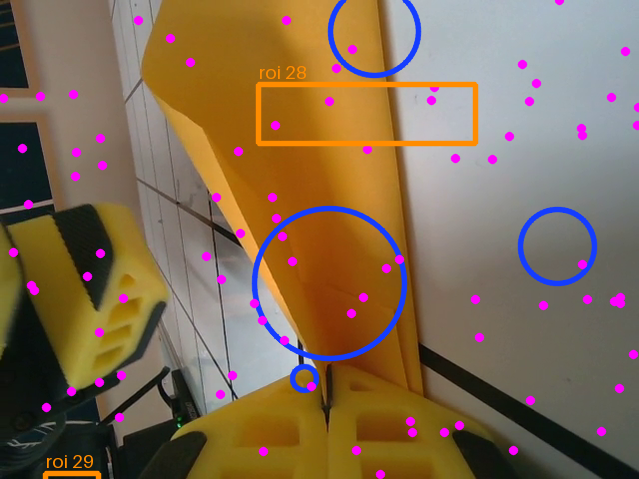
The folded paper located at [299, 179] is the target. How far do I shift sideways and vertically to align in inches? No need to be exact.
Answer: left by 0in and up by 2in
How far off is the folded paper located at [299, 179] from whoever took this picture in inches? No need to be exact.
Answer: around 3in
